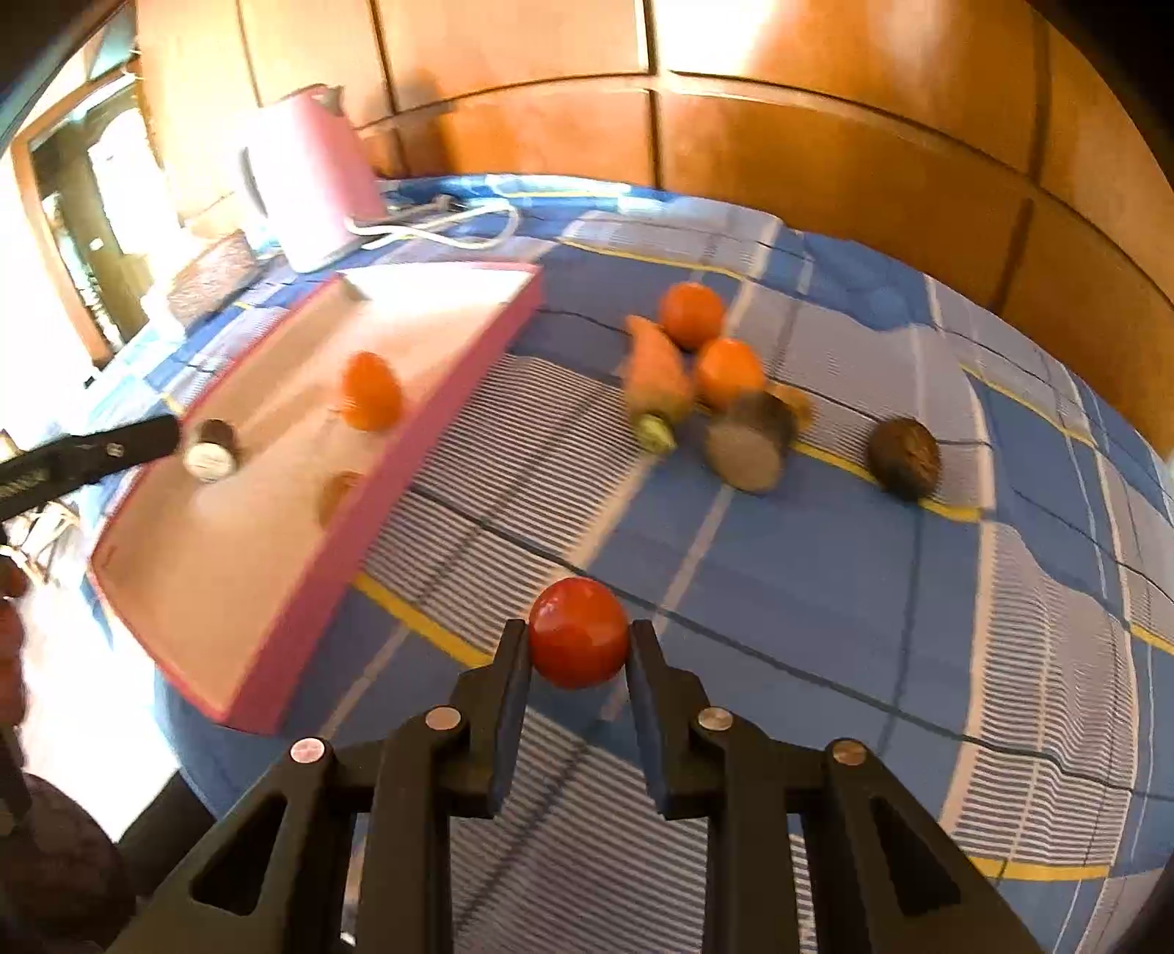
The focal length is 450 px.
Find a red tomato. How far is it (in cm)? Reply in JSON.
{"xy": [579, 631], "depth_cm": 11.1}
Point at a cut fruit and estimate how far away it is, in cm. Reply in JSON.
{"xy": [748, 440], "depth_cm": 16.6}
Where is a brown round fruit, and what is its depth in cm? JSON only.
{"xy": [903, 457], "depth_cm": 16.5}
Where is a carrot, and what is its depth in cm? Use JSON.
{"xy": [655, 375], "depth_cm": 19.4}
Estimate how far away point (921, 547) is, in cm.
15.8
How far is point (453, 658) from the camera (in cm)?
14.6
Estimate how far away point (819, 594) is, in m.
0.151
